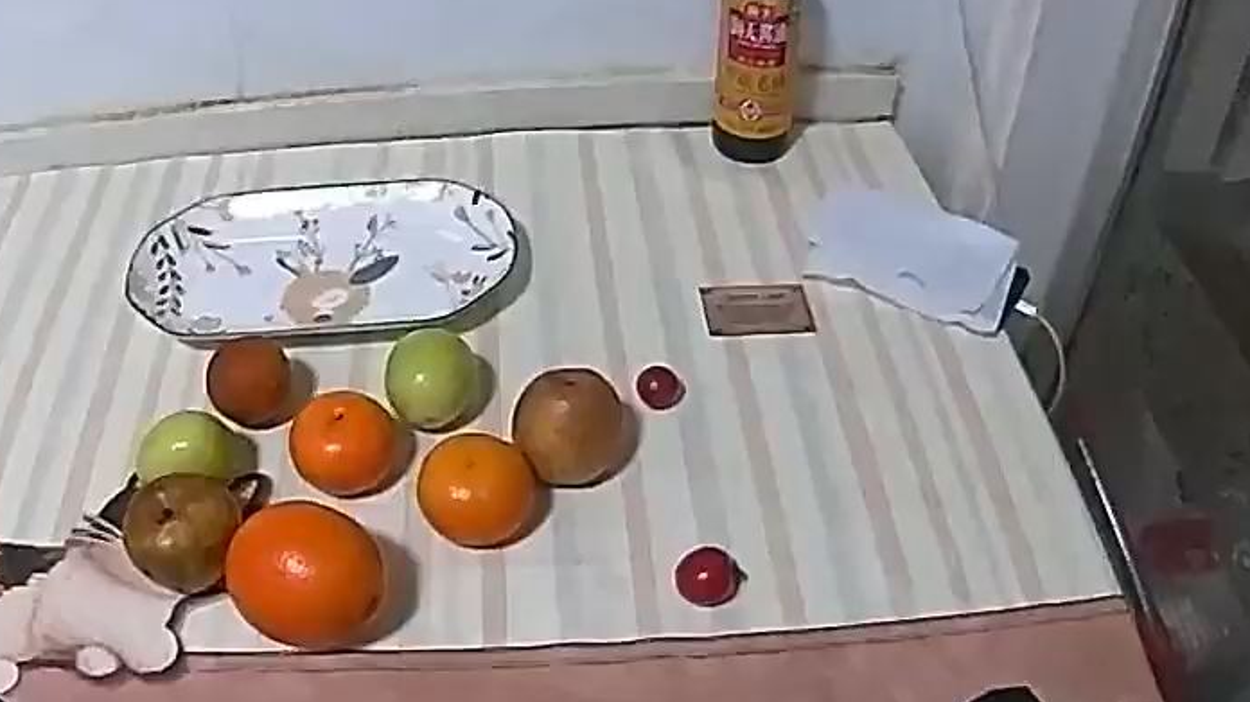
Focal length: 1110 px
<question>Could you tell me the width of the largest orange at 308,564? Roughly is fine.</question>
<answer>Best guess: 3 inches.</answer>
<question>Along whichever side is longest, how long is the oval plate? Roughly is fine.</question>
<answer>It's 11 inches long.</answer>
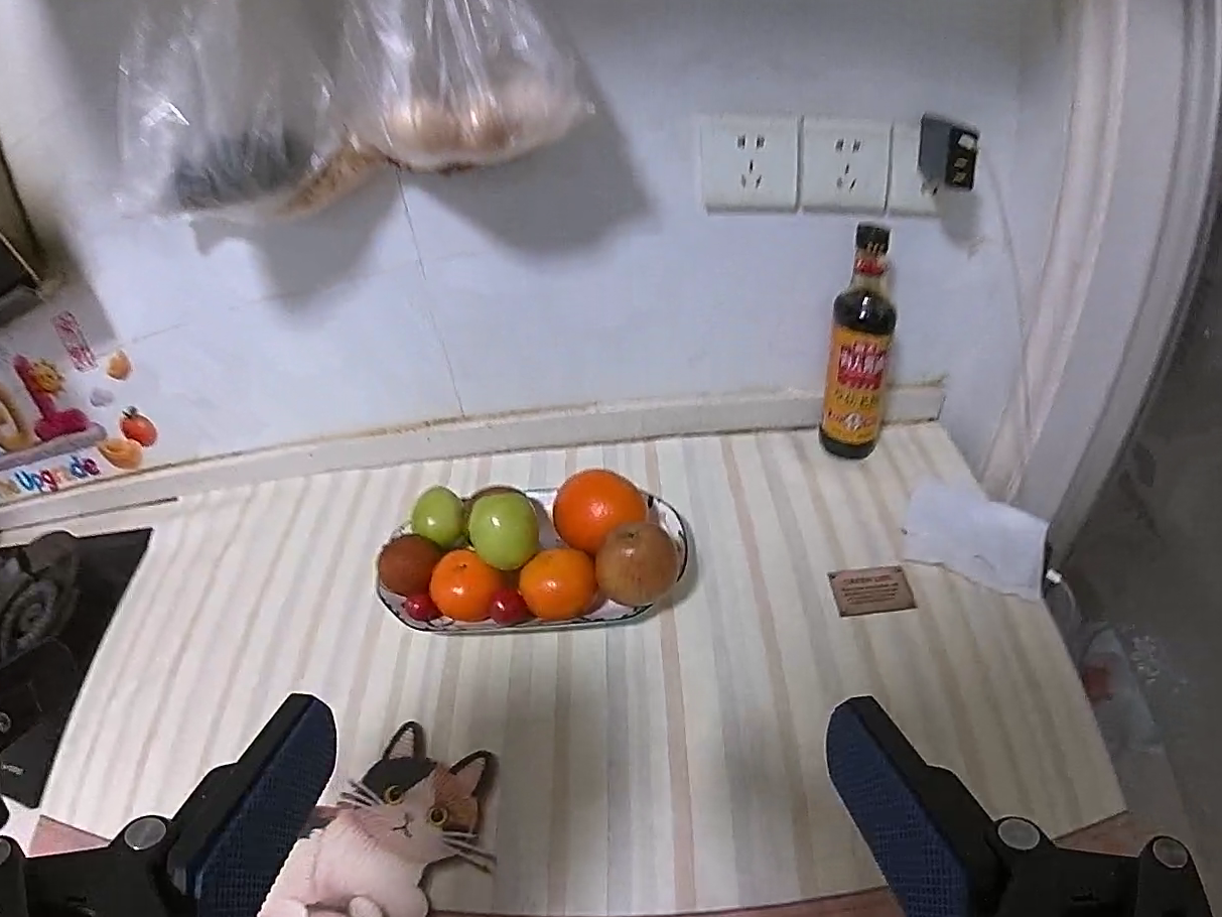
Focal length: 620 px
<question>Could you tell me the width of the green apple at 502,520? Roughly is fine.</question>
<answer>Best guess: 2 inches.</answer>
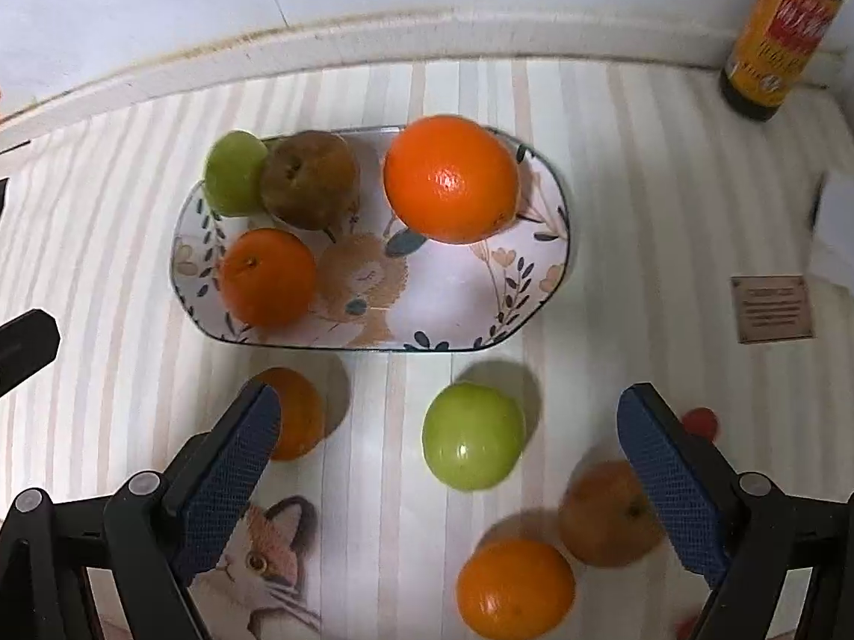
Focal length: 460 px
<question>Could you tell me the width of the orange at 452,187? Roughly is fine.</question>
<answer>Best guess: 3 inches.</answer>
